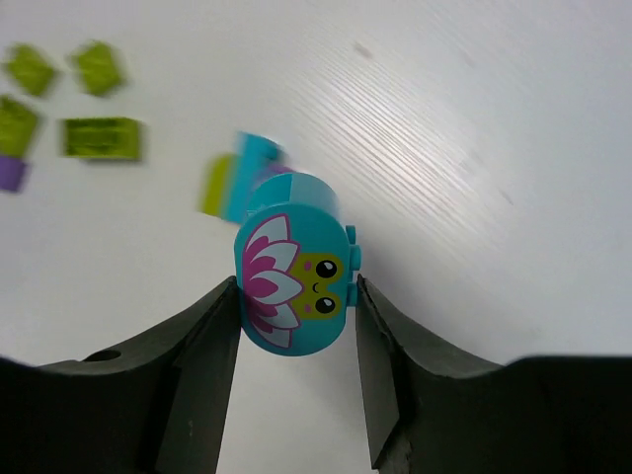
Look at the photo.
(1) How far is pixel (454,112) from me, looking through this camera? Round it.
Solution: Somewhere near 10 inches.
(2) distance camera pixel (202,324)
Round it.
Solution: It's roughly 4 inches from the lens.
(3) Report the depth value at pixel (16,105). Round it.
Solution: I'd say 13 inches.
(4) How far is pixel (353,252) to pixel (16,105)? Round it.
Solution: The distance is about 15 inches.
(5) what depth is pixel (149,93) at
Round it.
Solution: The camera is 12 inches from pixel (149,93).
